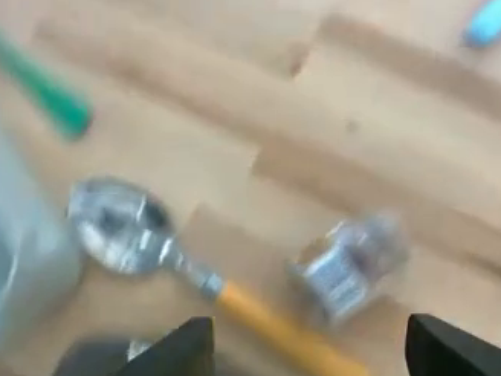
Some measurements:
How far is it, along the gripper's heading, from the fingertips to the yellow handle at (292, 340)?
roughly 0.141 m

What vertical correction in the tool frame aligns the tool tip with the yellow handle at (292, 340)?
down 0.080 m

